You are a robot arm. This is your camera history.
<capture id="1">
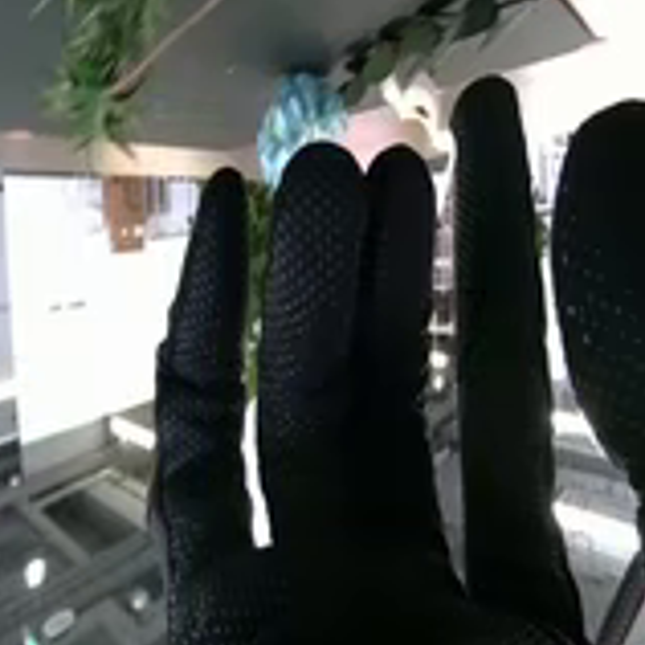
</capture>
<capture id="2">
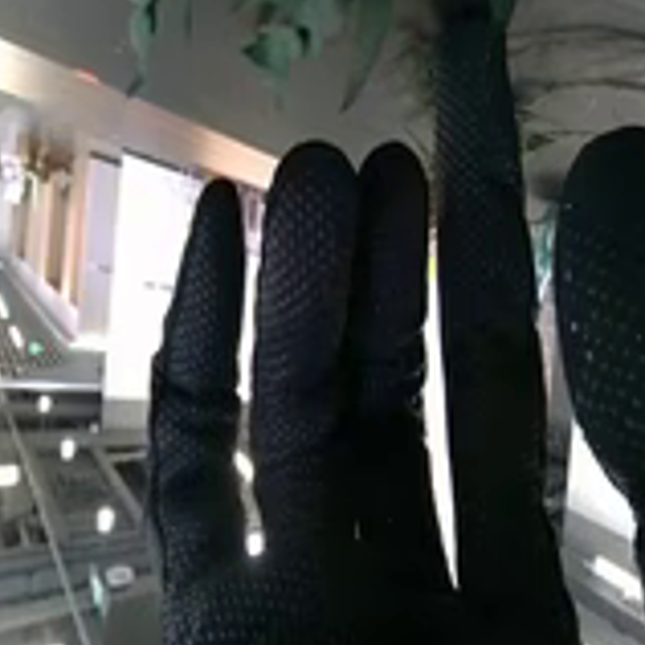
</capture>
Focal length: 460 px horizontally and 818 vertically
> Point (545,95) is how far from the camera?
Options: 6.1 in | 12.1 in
6.1 in
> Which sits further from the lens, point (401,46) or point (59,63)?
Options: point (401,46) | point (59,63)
point (59,63)
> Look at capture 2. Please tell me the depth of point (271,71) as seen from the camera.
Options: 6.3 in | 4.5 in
6.3 in
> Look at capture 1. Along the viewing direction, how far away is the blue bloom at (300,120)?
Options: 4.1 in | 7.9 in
7.9 in
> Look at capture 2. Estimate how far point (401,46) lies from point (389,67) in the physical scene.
0.7 in
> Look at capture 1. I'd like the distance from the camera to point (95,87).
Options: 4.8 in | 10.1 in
4.8 in
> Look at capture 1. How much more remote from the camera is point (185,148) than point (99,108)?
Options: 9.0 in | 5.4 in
9.0 in
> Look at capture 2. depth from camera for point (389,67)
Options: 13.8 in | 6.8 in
6.8 in
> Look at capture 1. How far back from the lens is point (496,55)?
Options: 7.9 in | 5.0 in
7.9 in
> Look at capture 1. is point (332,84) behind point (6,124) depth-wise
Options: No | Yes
No
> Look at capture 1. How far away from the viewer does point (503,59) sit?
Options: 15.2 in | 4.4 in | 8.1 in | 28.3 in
8.1 in
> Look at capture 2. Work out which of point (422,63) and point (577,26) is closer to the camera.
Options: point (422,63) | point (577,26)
point (577,26)
